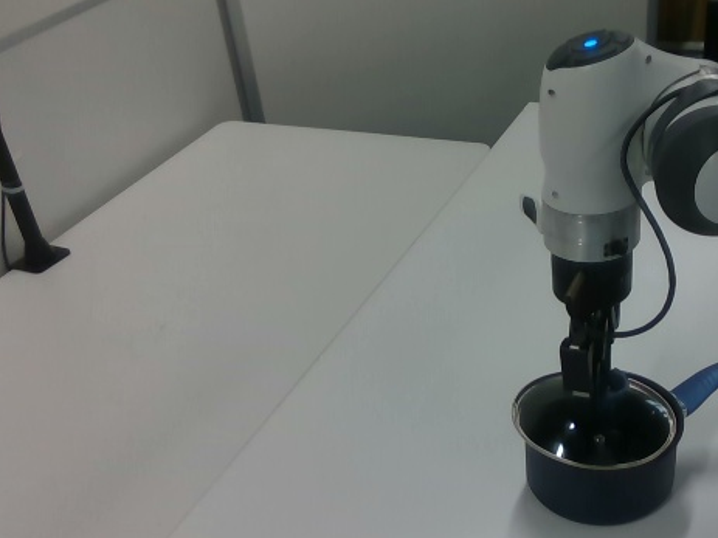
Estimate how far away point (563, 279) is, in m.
0.85
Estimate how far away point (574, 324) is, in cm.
86.8
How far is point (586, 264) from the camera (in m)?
0.86
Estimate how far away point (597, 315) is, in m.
0.88
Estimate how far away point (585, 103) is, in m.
0.73
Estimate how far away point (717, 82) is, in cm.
73.7
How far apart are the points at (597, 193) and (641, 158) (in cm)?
4.9
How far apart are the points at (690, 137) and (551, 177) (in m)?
0.14
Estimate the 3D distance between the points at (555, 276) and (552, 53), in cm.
19.8
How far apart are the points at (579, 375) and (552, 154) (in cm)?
20.8
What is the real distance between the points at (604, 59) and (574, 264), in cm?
19.2
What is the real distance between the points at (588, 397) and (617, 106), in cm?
29.2
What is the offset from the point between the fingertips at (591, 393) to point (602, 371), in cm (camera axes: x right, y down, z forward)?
1.4, -2.2, 1.9
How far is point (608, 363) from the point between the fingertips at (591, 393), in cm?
3.7
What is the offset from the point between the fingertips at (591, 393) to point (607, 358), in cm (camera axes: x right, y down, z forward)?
1.7, -3.5, 0.8
